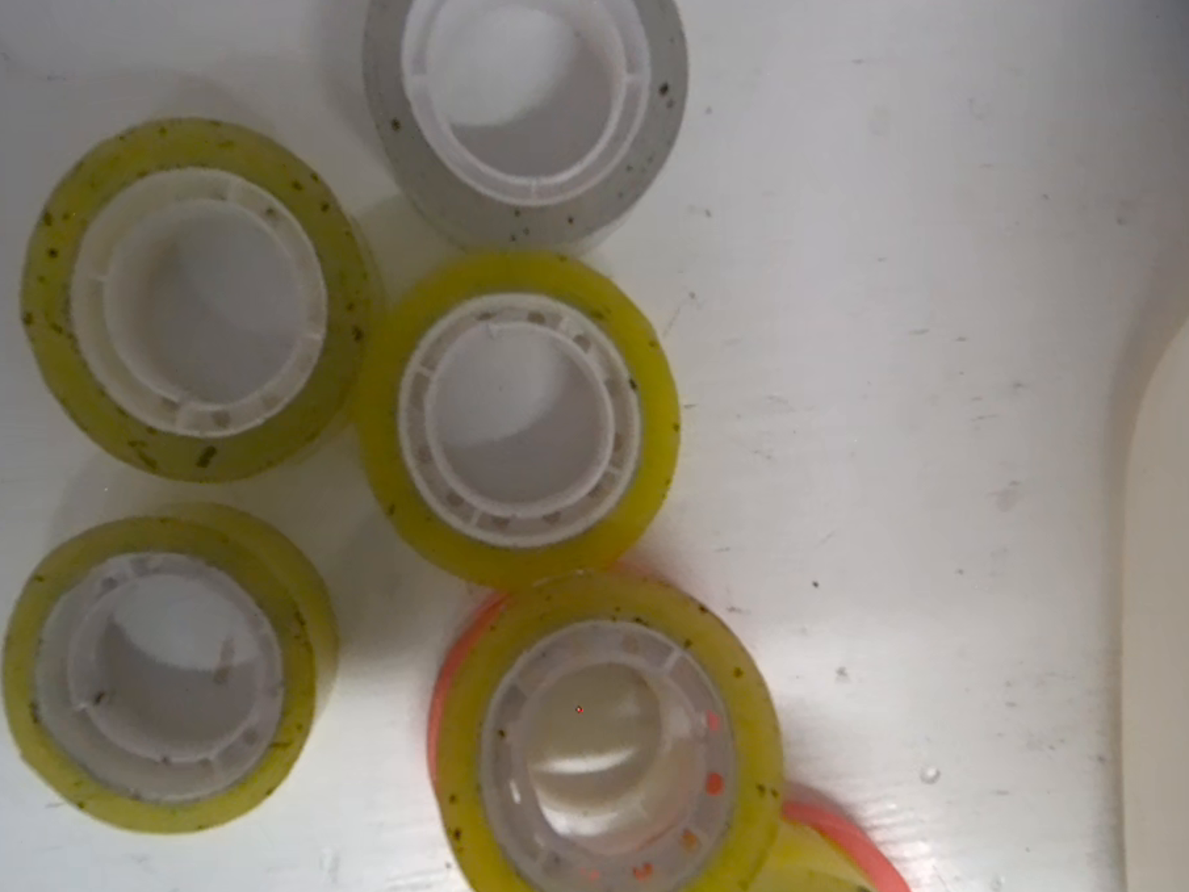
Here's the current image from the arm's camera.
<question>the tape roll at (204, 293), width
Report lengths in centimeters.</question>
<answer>approx. 4.8 centimeters</answer>
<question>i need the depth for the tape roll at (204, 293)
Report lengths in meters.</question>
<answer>approx. 0.141 meters</answer>
